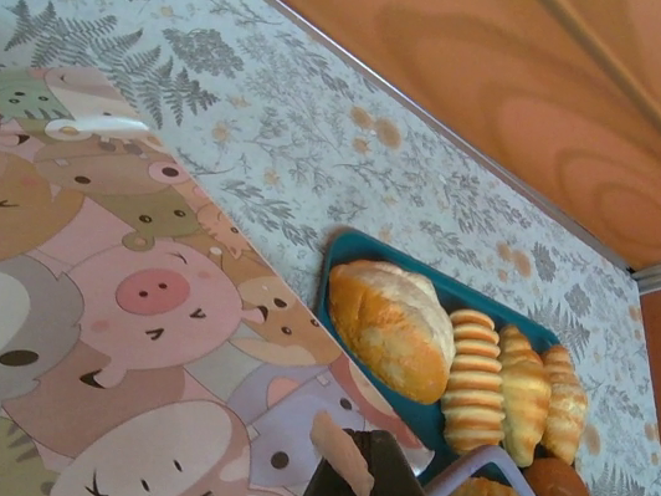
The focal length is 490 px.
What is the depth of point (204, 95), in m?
0.428
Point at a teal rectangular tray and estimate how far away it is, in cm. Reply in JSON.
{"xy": [349, 245], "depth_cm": 47.3}
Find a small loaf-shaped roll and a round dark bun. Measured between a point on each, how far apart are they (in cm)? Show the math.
Small loaf-shaped roll: pixel (523, 385), depth ≈ 50.6 cm
Round dark bun: pixel (563, 491), depth ≈ 49.1 cm
Offset across the image ≈ 11.1 cm
Depth offset = 50.6 - 49.1 = 1.5 cm
Total distance = sqrt(offset across the image^2 + depth offset^2) = sqrt(11.1^2 + 1.5^2) = 11.2 cm
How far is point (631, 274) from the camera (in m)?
0.914
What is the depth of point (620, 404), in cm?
71.8
